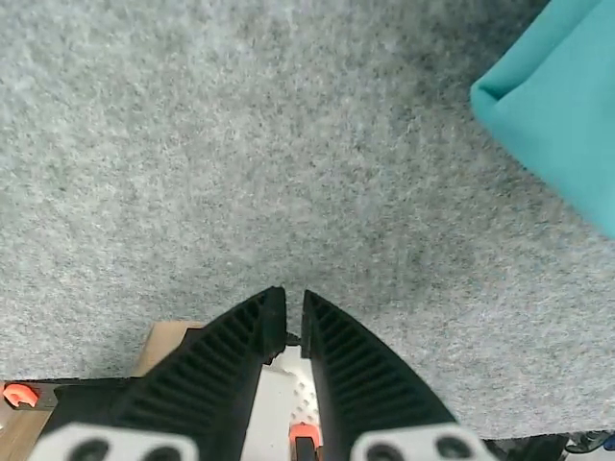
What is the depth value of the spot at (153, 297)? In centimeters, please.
Roughly 23.0 centimeters.
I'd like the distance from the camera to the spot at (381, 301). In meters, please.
Approximately 0.217 meters.
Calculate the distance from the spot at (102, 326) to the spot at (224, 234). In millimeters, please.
approx 107 millimeters
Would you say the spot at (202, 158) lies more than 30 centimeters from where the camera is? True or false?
False.
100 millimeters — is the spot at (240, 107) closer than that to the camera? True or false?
False.
